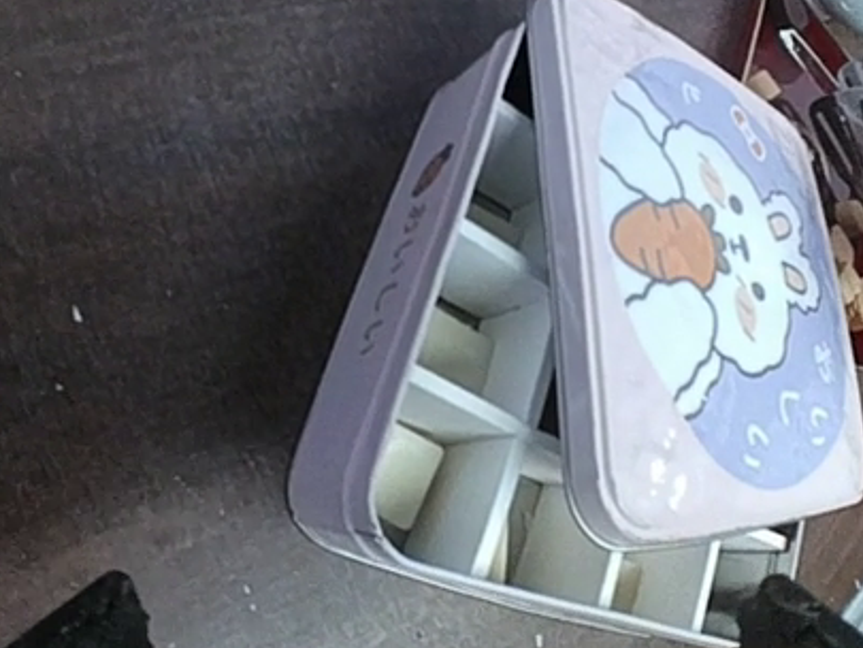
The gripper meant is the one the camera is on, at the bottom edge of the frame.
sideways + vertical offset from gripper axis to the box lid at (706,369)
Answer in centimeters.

7.7 centimeters right, 2.7 centimeters down

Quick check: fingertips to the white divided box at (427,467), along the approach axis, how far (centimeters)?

roughly 9.8 centimeters

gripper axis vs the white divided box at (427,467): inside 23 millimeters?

no

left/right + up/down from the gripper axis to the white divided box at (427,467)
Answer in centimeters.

0.5 centimeters left, 5.6 centimeters down

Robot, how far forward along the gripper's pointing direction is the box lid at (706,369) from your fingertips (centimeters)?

roughly 10.6 centimeters

